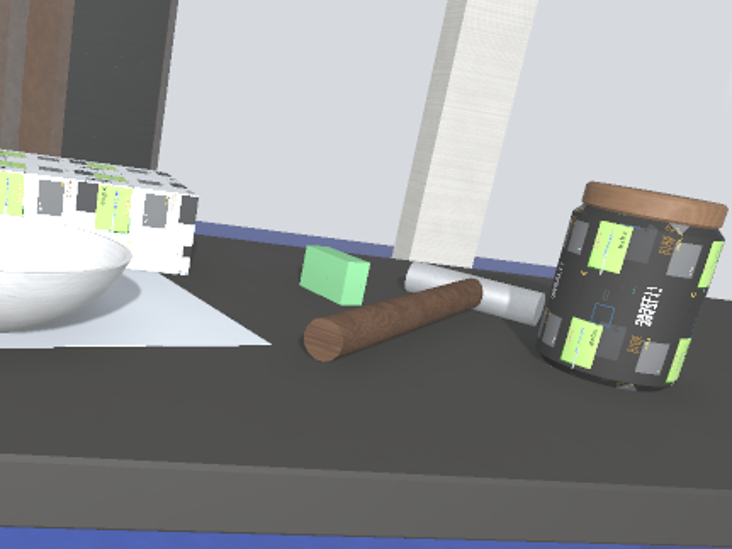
Estimate the distance from the camera to the box located at (x=50, y=194).
=> 21.6 inches.
Farther one, the jar located at (x=630, y=286) or the spot at (x=214, y=254)?
=> The spot at (x=214, y=254).
If I'm looking through this camera, how far away is the hammer located at (x=420, y=310)?
=> 21.6 inches.
How far away from the viewer does the spot at (x=481, y=31) sit?
=> 80.9 inches.
What depth would a depth sensor at the camera report for the spot at (x=474, y=63)?
=> 81.4 inches.
